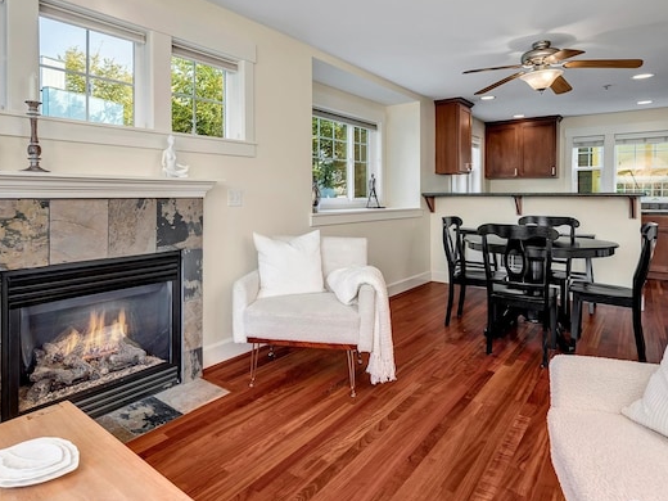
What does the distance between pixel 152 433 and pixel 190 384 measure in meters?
0.55

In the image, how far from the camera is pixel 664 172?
673 cm

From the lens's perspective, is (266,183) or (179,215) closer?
(179,215)

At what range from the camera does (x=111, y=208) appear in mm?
2319

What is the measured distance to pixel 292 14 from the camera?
3.14 metres

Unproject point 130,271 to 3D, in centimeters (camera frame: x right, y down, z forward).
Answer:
(-110, 11, 245)

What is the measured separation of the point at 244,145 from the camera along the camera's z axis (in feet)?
10.4

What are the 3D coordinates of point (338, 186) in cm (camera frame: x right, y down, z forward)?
(4, -70, 516)

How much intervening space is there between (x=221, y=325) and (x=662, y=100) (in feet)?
20.4

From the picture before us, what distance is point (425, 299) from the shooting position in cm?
500

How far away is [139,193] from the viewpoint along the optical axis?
95.1 inches

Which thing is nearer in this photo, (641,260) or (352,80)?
(641,260)

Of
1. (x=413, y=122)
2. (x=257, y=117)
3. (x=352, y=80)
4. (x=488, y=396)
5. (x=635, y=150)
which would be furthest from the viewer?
(x=635, y=150)

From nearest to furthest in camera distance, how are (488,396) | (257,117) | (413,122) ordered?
(488,396)
(257,117)
(413,122)

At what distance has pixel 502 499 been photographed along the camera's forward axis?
1.73 m

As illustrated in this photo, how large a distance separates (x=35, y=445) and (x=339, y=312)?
1642 mm

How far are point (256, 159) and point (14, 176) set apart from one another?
1.64 meters

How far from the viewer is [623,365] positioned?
5.75ft

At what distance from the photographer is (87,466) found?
1.19 metres

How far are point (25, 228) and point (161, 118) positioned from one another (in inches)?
39.6

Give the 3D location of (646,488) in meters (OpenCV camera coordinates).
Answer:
(0.71, 0.54, 1.09)

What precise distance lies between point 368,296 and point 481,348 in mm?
1288

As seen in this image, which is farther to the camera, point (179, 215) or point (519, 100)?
point (519, 100)
